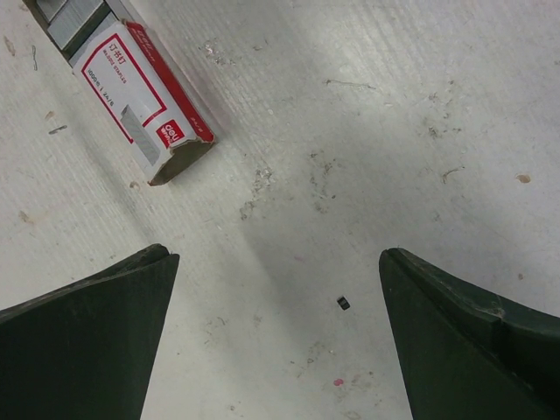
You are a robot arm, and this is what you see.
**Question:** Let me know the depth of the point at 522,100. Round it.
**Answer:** About 15 centimetres.

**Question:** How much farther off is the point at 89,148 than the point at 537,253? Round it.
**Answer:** About 5 centimetres.

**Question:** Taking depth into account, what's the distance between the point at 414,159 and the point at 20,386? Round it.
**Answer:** About 15 centimetres.

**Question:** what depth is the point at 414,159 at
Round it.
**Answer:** About 16 centimetres.

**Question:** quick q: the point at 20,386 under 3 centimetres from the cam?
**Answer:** No.

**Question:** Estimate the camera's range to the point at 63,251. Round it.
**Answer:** About 23 centimetres.

